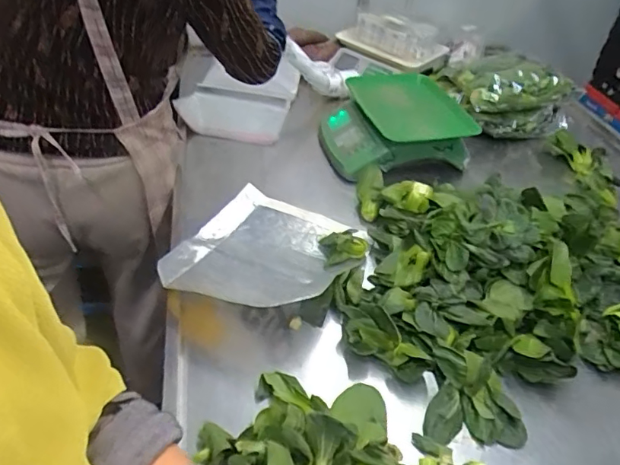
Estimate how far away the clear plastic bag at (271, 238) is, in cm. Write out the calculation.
Opposite edges: (157, 271), (360, 261)
Actual span ≈ 33.0 cm
Span in the image = √((360 − 157)² + (271 − 261)²) = 203 px
Focal length ≈ 500 px
Depth = focal length × actual span / span in the image = 500 × 33.0 / 203 = 81.3 cm
